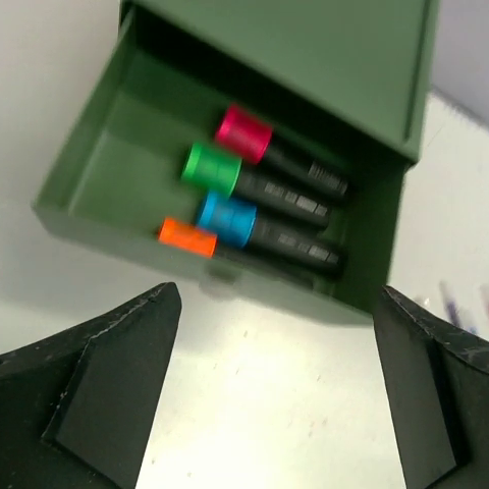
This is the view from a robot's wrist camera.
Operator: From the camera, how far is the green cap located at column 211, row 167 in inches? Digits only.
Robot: 9.7
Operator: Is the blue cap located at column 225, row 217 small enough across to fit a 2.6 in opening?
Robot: Yes.
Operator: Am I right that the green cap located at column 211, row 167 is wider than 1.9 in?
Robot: No.
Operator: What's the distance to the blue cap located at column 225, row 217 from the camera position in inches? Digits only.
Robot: 9.7
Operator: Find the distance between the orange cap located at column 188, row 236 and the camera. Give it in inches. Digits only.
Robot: 9.3
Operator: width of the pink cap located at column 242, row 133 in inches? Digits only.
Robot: 1.3
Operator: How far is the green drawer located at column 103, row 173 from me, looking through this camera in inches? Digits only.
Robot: 9.2
